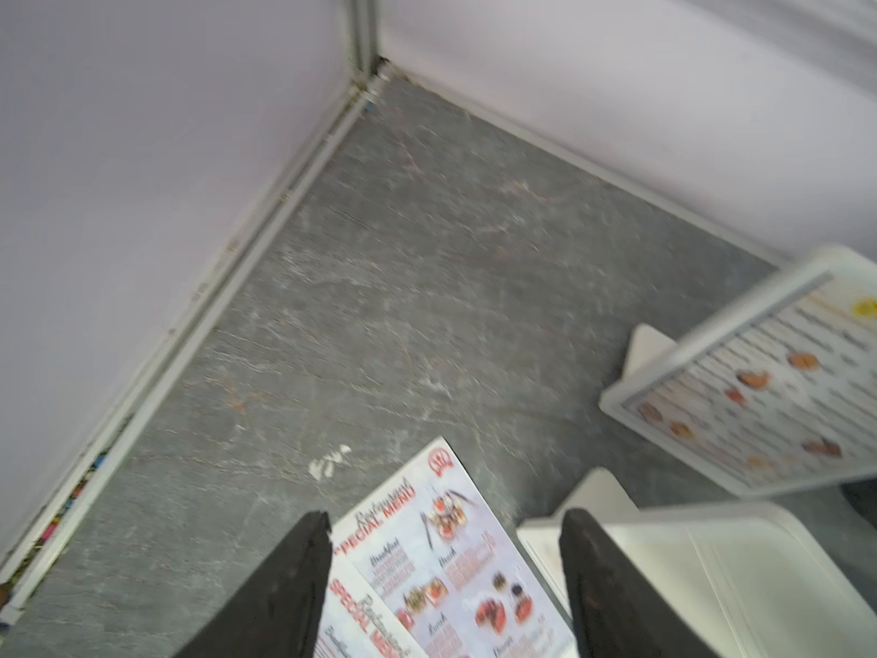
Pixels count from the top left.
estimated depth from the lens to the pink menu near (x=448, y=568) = 32.3 cm
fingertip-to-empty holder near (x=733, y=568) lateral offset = right 14.7 cm
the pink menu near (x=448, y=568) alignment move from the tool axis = right 0.9 cm; down 23.6 cm
